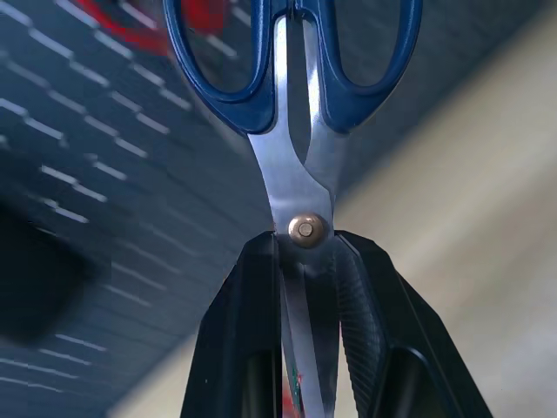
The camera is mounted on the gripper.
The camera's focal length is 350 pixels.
### depth of point 105,53 relative to point 310,336, how much more
11.2 centimeters

### Give me the range from the camera to point 33,13.
19.0 centimeters

### Under 12 centimeters from the camera, point 271,126? True or false?
true

